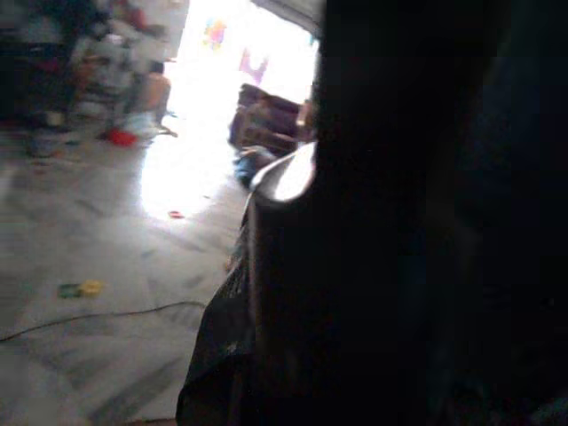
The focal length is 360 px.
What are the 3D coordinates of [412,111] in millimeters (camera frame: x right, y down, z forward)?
(19, -15, 54)

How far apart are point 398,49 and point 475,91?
1.4cm

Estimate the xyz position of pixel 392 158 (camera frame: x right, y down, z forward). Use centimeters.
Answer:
(1.7, -0.8, 5.6)

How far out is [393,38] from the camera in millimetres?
55

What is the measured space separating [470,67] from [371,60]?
0.048 feet

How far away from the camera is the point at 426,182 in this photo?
0.187 ft

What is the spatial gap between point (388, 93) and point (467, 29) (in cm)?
1.4

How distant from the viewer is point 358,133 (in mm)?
56

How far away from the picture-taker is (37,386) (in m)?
0.949

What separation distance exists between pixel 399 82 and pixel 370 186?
1.6cm

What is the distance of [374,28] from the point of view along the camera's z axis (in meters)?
0.057

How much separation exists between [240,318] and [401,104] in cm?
4.3

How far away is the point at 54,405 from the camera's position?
0.924m

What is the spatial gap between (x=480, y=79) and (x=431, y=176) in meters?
0.016

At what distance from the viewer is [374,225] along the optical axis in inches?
2.32

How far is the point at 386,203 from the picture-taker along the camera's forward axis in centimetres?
5.8

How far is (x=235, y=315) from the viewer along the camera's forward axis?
63 mm

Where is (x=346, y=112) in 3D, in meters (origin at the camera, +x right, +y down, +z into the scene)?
(0.009, -0.015, 0.055)
